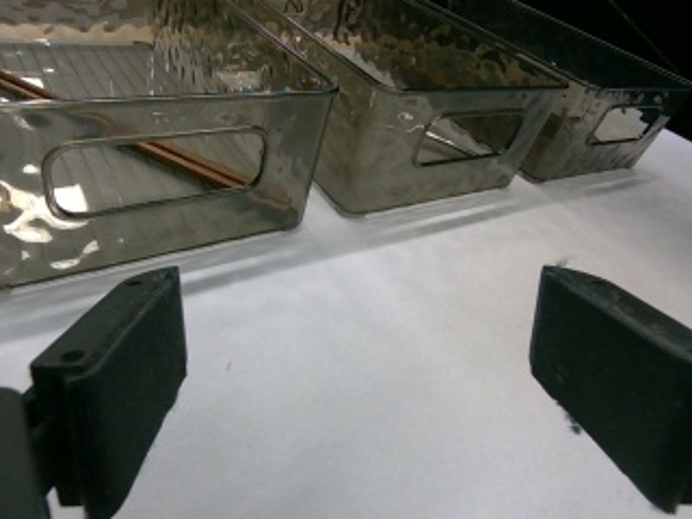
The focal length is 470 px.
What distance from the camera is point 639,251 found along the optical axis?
12.60 inches

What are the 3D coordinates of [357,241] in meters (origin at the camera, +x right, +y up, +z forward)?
(0.006, 0.010, 0.252)

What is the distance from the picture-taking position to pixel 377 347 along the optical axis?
0.20 meters

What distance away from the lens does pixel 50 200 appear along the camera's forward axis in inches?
6.21

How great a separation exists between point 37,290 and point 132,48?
27.3 centimetres

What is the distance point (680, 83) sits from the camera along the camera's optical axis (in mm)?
389

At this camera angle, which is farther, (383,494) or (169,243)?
(169,243)

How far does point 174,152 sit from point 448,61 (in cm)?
24.0

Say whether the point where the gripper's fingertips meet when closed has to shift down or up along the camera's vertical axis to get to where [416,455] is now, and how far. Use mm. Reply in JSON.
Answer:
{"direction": "down", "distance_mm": 61}

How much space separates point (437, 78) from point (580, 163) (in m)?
0.13

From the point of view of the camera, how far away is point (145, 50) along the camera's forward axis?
1.222ft

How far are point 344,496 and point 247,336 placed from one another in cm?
7.0

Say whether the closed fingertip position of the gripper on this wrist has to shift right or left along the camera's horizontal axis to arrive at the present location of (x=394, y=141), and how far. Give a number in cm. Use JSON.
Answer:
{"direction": "right", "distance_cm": 2.1}

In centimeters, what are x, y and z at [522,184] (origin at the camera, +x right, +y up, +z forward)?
(13.0, 5.5, 35.3)

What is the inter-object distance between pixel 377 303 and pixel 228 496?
10.7 centimetres

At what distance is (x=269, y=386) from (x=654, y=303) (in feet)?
0.76

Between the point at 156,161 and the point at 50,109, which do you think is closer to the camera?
the point at 50,109

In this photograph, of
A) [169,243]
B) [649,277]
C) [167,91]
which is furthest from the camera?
[167,91]

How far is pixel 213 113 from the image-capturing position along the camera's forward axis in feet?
0.56

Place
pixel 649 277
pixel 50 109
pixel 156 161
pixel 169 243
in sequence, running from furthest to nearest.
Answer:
pixel 649 277, pixel 156 161, pixel 169 243, pixel 50 109

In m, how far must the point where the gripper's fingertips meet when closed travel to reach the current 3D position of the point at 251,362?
0.08

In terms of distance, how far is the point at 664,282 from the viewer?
299 millimetres

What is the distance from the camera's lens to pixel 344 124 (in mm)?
243

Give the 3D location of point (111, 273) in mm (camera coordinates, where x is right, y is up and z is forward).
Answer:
(-99, -6, 192)

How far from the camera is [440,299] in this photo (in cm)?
23.2

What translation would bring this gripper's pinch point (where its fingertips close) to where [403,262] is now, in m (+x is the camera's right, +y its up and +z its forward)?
(0.026, 0.006, 0.134)

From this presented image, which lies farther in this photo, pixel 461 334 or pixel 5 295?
pixel 461 334
